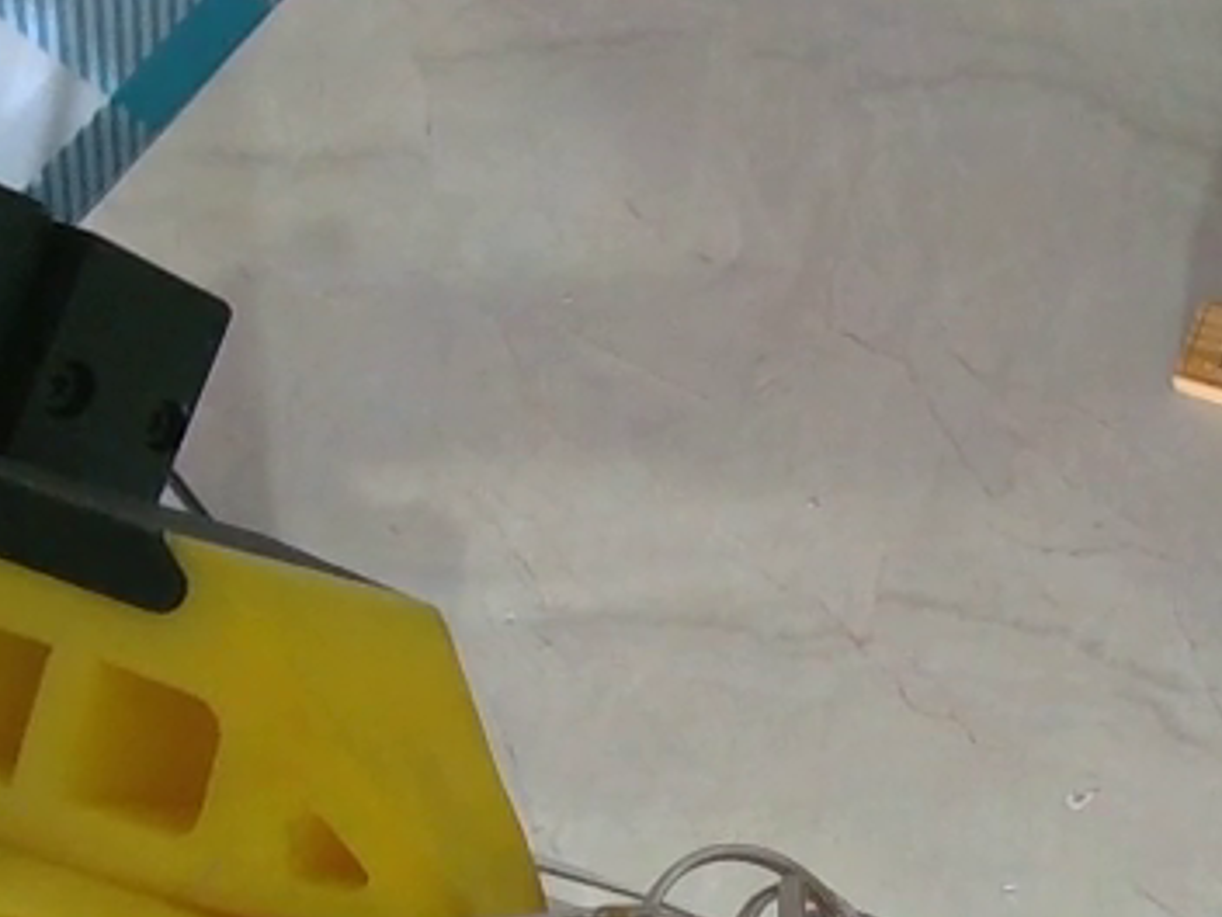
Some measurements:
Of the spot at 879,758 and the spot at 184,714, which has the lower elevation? It's the spot at 879,758.
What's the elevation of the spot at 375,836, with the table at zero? It's 35.7 cm up.
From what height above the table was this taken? The camera is at 44.5 cm.
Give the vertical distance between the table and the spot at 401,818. Its height is 35.6 cm.
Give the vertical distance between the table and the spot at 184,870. Its height is 36.2 cm.
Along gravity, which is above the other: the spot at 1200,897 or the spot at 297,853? The spot at 297,853 is higher.
